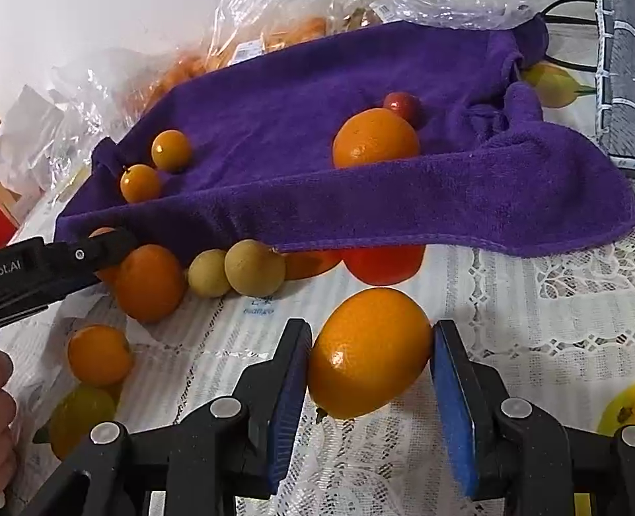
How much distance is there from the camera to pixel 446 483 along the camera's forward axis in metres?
0.107

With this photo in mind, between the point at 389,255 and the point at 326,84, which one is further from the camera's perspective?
the point at 326,84

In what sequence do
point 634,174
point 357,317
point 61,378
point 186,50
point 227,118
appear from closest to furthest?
point 357,317
point 634,174
point 61,378
point 227,118
point 186,50

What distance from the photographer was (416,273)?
0.167 metres

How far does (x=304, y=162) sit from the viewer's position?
247 millimetres

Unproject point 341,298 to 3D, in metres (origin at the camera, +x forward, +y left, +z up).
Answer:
(0.174, -0.010, -0.018)

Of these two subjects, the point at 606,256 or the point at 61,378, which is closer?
the point at 606,256

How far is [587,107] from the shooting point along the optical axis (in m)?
0.192

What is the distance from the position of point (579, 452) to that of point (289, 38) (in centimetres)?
43.1

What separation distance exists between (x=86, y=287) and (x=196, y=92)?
0.745 ft

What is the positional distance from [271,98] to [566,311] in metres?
0.306

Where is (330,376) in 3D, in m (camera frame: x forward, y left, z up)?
(0.106, -0.003, -0.032)

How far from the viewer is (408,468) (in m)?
0.115

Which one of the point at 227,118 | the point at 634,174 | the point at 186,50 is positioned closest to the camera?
the point at 634,174

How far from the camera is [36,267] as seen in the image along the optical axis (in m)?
0.157

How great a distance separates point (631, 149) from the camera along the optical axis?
13.4 cm

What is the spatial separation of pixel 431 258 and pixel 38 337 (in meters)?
0.280

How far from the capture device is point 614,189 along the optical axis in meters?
0.131

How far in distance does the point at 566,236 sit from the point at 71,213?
0.332 metres

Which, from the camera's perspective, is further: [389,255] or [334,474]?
[389,255]

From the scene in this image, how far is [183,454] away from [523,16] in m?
0.290

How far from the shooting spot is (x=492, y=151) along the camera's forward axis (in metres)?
0.140

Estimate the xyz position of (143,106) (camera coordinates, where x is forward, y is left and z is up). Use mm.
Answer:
(450, 224, 182)
